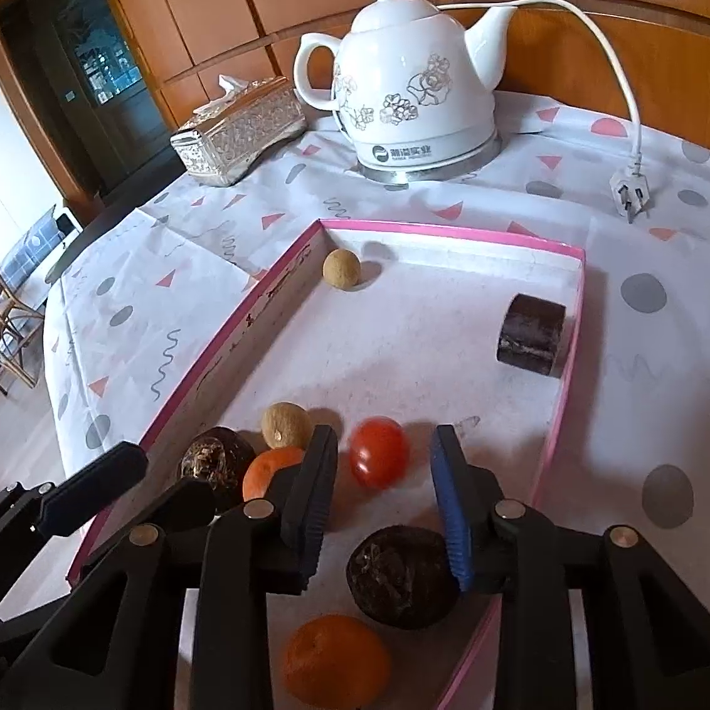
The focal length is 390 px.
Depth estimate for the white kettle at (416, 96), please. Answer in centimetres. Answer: 26.7 centimetres or so.
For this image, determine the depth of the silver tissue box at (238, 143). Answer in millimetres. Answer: It's 440 millimetres away.
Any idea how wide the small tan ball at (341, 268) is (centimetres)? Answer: Maybe 2.5 centimetres.
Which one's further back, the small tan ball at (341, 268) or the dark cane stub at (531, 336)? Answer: The small tan ball, by depth.
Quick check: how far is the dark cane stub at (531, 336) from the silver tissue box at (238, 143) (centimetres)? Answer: Around 45.4 centimetres.
